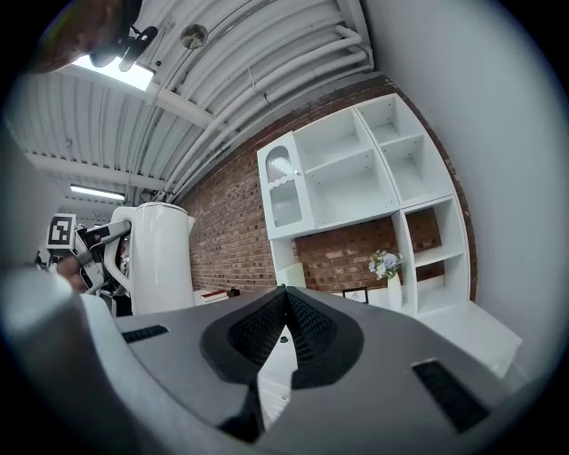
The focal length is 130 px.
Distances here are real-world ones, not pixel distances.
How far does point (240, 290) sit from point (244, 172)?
1.361 metres

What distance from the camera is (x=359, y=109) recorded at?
1.981ft

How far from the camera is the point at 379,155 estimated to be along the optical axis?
1.786ft

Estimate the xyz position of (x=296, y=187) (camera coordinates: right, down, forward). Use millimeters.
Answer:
(70, -186, 743)

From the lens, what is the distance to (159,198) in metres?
2.317

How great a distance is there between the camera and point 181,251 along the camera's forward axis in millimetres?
249

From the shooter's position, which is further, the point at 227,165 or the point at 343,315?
the point at 227,165

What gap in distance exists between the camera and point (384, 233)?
761mm

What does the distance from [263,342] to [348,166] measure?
2.804 feet

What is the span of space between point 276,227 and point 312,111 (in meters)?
1.234

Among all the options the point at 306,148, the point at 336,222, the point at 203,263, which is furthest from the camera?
the point at 203,263

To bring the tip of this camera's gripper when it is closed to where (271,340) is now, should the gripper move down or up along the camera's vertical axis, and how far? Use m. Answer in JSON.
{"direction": "down", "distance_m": 0.039}

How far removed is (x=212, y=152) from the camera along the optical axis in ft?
5.331

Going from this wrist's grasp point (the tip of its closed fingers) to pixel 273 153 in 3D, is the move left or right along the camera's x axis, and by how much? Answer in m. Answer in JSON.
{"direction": "left", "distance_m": 0.067}

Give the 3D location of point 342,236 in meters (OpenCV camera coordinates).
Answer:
(0.415, 0.113, 0.901)

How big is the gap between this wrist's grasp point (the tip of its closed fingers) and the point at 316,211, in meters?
0.666

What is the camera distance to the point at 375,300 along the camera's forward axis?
0.671 metres

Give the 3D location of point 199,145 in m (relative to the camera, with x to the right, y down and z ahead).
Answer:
(-1.066, -0.955, 1.398)

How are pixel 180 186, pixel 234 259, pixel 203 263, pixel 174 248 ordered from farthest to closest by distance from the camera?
pixel 180 186
pixel 203 263
pixel 234 259
pixel 174 248

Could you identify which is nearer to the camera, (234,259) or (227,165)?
(234,259)

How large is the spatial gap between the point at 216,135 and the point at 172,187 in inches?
63.75

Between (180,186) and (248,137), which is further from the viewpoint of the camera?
(180,186)

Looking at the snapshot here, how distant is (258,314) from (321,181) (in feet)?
2.991

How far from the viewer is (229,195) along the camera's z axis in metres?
1.605

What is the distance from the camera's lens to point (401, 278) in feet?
2.071

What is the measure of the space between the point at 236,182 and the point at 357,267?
5.075 feet

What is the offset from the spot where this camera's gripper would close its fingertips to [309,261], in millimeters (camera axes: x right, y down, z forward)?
(207, 266, 904)
